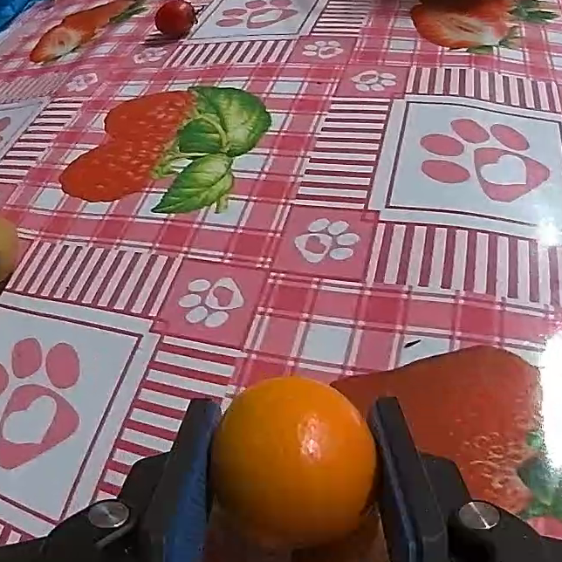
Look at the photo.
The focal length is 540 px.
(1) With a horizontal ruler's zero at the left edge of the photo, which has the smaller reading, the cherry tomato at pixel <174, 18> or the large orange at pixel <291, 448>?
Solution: the cherry tomato
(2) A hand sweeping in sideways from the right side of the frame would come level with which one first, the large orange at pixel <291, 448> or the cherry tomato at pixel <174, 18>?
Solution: the large orange
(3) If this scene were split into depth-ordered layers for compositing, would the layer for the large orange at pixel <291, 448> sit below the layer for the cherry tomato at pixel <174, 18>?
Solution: no
